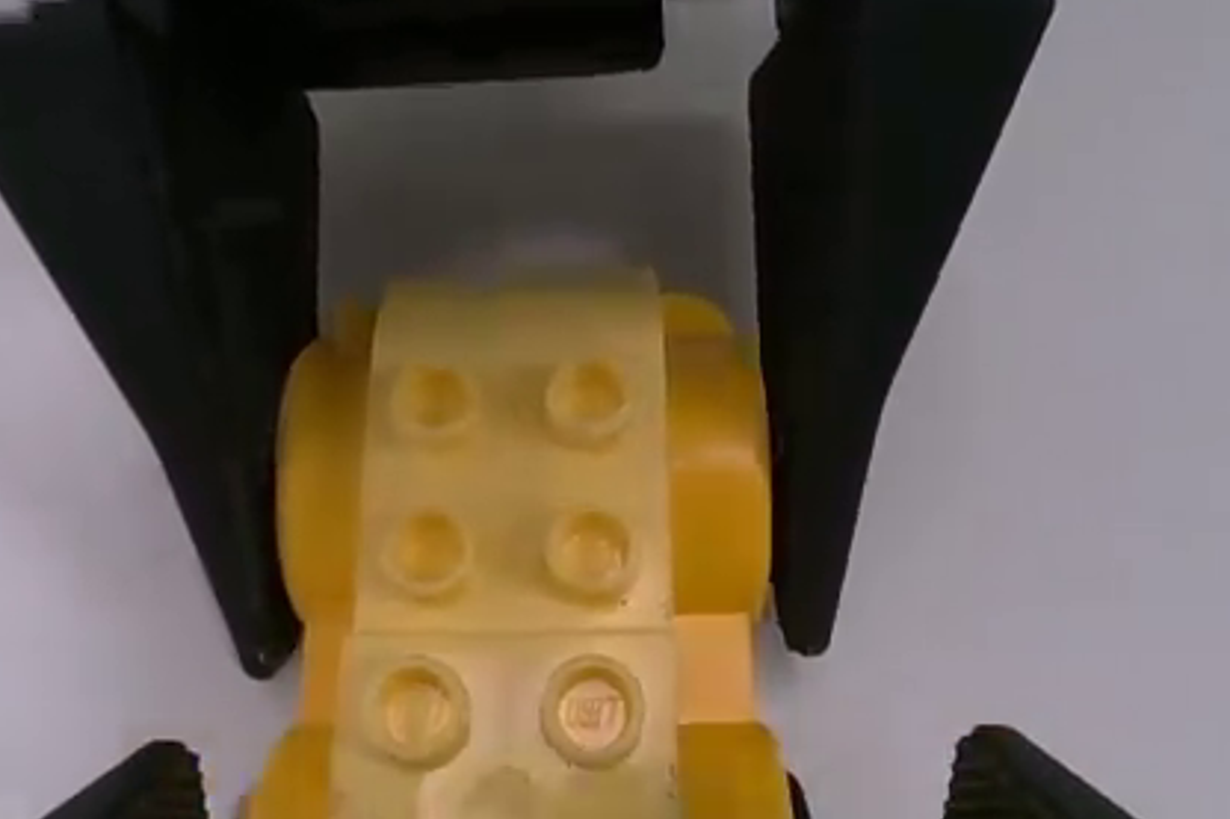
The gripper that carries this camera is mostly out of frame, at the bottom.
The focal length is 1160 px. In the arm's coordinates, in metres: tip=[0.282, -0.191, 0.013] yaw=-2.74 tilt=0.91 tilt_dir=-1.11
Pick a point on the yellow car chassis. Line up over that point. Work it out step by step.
Yellow car chassis: pixel (717, 681)
Where the gripper would land: (583, 806)
Error right in the picture: about 0.013 m
Error up in the picture: about 0.014 m
Picture right, in the arm's axes = (cos(yaw), sin(yaw)) = (cos(-2.74), sin(-2.74)) = (-0.920, -0.391)
Picture up, in the arm's axes = (-sin(yaw), cos(yaw)) = (0.391, -0.920)
Move = error right * picture right + error up * picture up = 0.013 * (-0.920, -0.391) + 0.014 * (0.391, -0.920) = (-0.006, -0.018) m
Target = tip + move = (0.282, -0.191) + (-0.006, -0.018) = (0.276, -0.209) m
Length of the move = sqrt((-0.006)^2 + (-0.018)^2) = 0.019 m
Lined up to begin with (within 0.02 m)? 0.019 < 0.02, so yes
